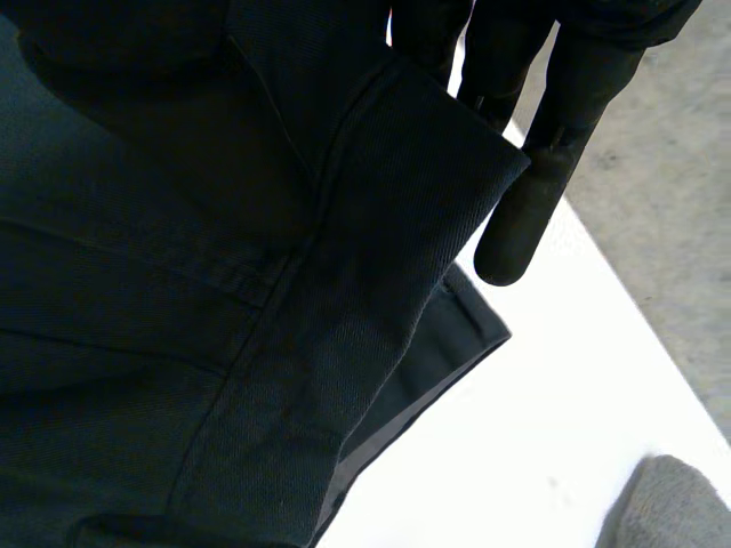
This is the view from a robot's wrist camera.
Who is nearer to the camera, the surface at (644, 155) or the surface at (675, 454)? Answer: the surface at (675, 454)
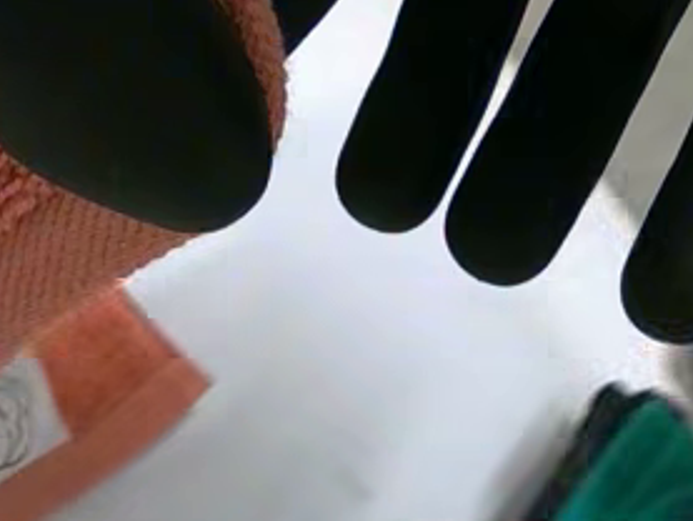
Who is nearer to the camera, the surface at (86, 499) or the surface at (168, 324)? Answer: the surface at (86, 499)
